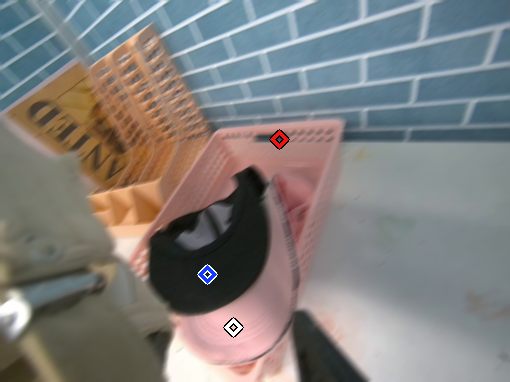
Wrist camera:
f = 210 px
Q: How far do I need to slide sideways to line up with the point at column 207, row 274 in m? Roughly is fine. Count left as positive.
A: +0.02
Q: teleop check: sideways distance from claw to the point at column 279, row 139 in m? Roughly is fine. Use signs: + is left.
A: -0.11
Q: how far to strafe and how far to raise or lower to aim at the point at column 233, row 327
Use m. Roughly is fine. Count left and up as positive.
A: (-0.01, -0.11)
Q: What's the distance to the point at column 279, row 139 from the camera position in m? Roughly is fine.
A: 0.42
